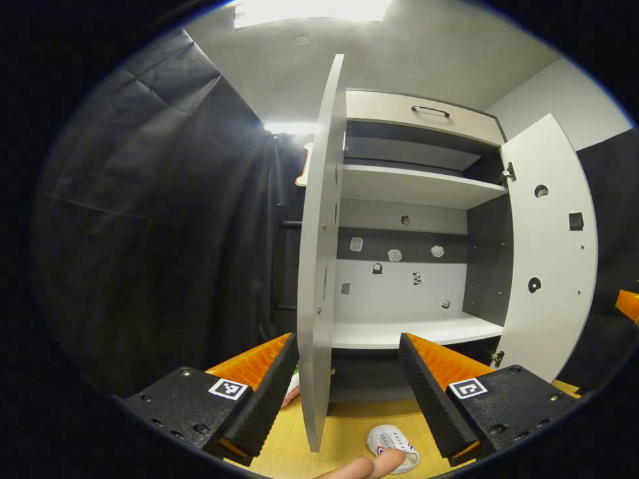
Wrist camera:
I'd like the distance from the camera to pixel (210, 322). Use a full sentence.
Looking through the camera, pixel (210, 322) is about 692 mm away.
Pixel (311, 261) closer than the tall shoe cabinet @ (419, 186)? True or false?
true
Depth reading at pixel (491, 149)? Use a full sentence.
From the lens, pixel (491, 149) is about 418 mm away.
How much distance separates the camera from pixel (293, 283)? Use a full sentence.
Pixel (293, 283) is at a depth of 1034 mm.
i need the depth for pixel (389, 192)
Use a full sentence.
Along the camera's viewing axis, pixel (389, 192) is 604 mm out.
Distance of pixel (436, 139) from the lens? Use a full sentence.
Pixel (436, 139) has a depth from the camera of 469 mm.
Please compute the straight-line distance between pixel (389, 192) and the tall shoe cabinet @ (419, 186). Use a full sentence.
Measured point to point, pixel (389, 192) and the tall shoe cabinet @ (419, 186) are 108 mm apart.
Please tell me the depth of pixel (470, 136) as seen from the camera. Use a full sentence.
The range from the camera to pixel (470, 136) is 401 mm.
